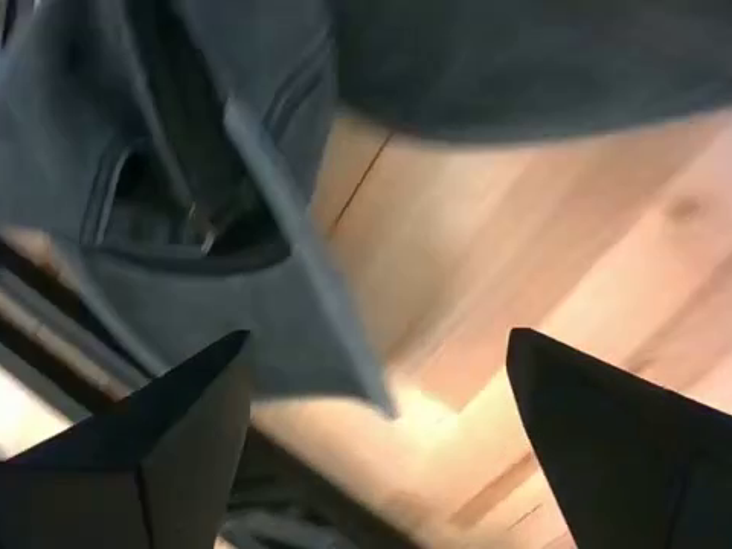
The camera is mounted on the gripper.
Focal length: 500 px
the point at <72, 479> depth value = 44 mm
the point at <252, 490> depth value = 263 mm
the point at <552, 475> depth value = 91 mm
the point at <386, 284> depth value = 219 mm
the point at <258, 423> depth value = 271 mm
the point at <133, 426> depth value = 63 mm
